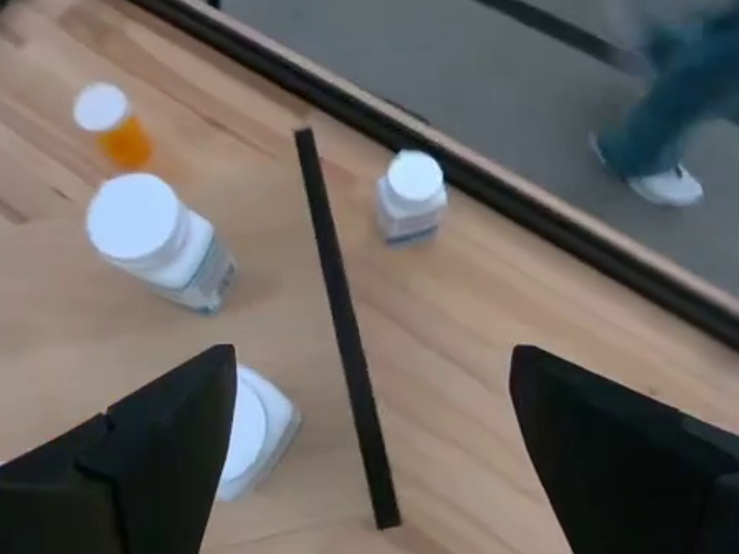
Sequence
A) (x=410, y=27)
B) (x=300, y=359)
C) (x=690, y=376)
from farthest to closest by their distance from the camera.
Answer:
(x=410, y=27) → (x=690, y=376) → (x=300, y=359)

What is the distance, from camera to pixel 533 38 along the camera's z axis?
5.089ft

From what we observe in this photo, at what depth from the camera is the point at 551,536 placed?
39.1 cm

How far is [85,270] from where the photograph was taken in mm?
292

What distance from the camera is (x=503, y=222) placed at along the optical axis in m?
0.467

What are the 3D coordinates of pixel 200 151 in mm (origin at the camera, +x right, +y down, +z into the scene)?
(-157, -117, 485)

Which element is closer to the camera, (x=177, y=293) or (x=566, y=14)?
(x=177, y=293)

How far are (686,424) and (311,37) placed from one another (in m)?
1.661

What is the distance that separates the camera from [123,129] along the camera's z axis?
1.410 ft

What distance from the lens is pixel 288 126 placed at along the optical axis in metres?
0.494

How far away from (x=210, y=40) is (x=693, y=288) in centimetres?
48.3

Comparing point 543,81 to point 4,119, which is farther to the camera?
point 543,81

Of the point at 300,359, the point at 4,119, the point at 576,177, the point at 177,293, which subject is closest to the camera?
the point at 177,293

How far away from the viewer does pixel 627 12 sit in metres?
1.585

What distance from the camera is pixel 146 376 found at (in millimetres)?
276

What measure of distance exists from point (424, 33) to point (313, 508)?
154.4cm

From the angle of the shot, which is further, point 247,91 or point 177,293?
point 247,91

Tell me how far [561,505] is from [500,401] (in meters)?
0.341

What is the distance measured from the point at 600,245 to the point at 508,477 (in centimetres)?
19.9

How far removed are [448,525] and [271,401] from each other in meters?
0.239

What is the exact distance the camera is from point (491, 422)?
0.415 m

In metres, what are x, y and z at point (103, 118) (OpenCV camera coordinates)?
(-0.217, -0.130, 0.418)

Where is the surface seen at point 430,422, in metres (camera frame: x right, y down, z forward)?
(0.046, 0.111, 0.414)
